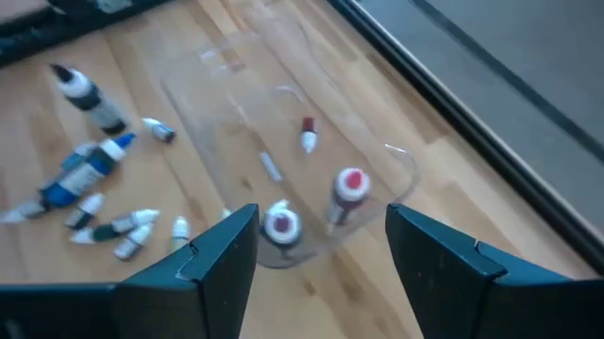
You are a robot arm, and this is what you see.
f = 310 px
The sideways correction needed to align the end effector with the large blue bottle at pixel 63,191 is twenty-eight centimetres to the left.
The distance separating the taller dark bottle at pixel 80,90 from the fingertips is thirty-six centimetres.
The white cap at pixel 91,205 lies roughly thirty-six centimetres from the fingertips.
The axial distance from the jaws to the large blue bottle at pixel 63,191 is twenty-two centimetres.
